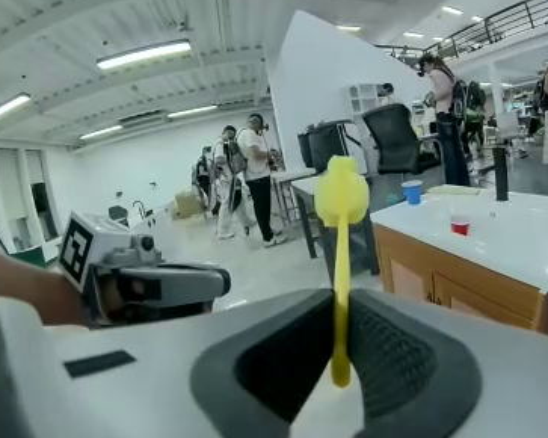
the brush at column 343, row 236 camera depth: 0.13m
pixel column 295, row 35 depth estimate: 3.09m
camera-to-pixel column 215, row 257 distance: 3.03m
